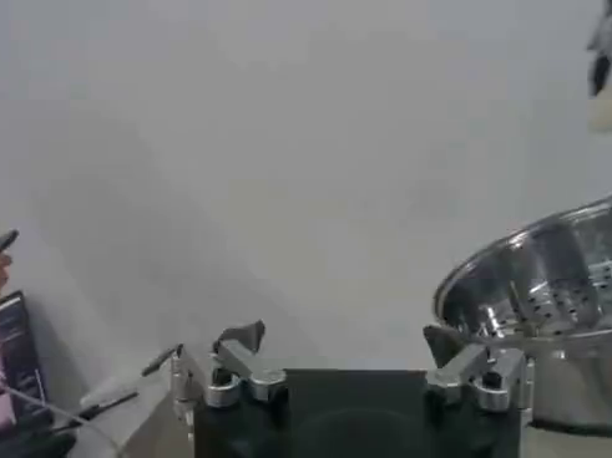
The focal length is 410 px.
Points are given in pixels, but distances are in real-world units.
What distance is there between the spot at pixel 520,258 and the spot at pixel 363,264? Answer: 27.3 centimetres
How far away from the viewer does the spot at pixel 369,299 sit? Answer: 70.9 centimetres
If you measured from the camera, how much farther would the spot at pixel 233,57 be than the spot at pixel 520,258? Answer: 19.0 centimetres
Depth of the spot at pixel 5,74 from the viewer? Answer: 72.2 centimetres
